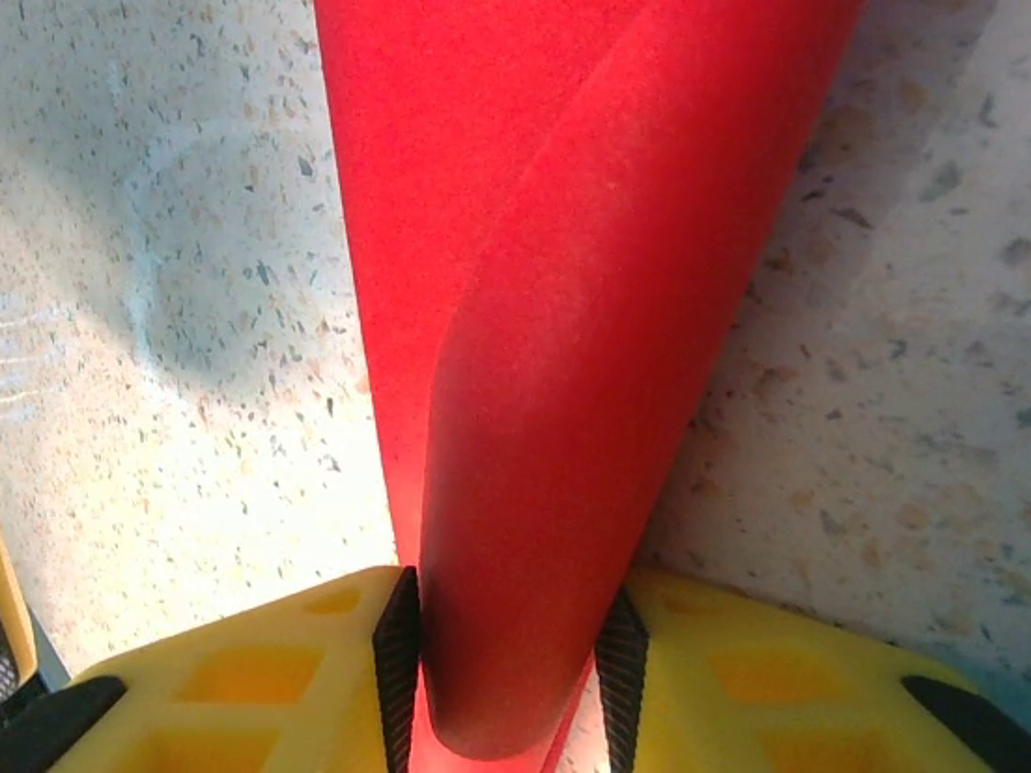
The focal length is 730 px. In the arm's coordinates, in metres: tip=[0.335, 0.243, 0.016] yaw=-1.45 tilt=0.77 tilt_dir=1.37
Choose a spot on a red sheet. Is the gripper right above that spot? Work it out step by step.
Red sheet: at (542, 292)
Going straight down, the gripper lands at: (508, 603)
Error right in the picture ≈ 0.016 m
Error up in the picture ≈ 0.044 m
Picture right, in the arm's axes = (cos(yaw), sin(yaw)) = (cos(-1.45), sin(-1.45)) = (0.121, -0.993)
Picture up, in the arm's axes = (-sin(yaw), cos(yaw)) = (0.993, 0.121)
Move = error right × picture right + error up × picture up = 0.016 × (0.121, -0.993) + 0.044 × (0.993, 0.121) = (0.046, -0.011) m
New position = tip + move = (0.335, 0.243) + (0.046, -0.011) = (0.381, 0.232) m
Length of the move = √(0.046² + (-0.011)²) = 0.047 m
Lined up (within 0.02 m)? 0.047 ≥ 0.02, so no
